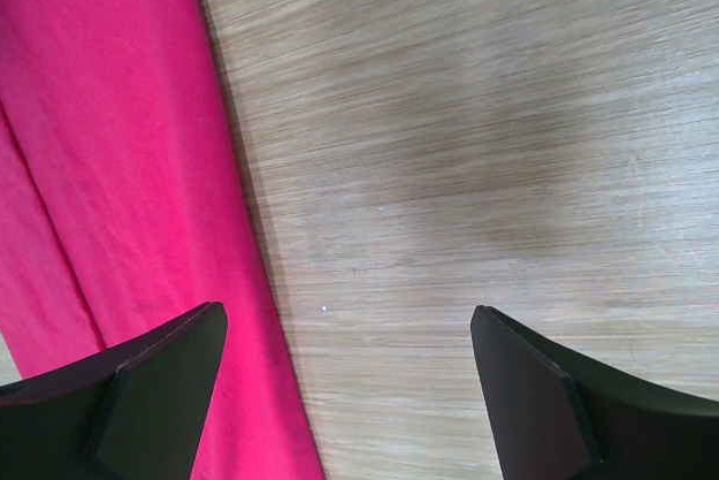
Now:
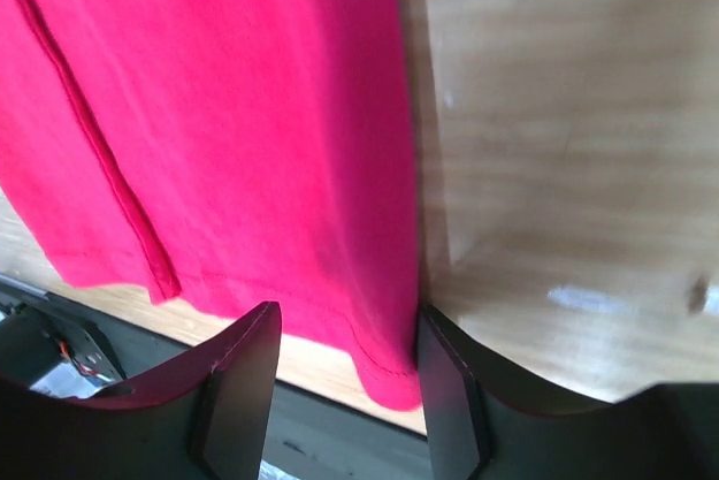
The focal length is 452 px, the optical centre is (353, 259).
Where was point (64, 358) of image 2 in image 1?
out of view
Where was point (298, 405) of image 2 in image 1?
out of view
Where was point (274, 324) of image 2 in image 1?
on the gripper
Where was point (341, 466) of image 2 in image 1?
out of view
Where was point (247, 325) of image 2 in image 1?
on the gripper
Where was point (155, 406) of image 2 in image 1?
on the gripper
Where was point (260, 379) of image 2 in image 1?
on the gripper
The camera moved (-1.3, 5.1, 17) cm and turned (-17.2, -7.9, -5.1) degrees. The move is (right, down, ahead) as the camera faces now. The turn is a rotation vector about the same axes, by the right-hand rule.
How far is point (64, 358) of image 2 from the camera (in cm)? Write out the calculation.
Same point in image 1: out of view, so can't triangulate
Depth by eye ≈ 40.9 cm
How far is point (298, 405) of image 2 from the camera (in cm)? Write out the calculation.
Same point in image 1: out of view, so can't triangulate
Depth by eye ≈ 24.4 cm
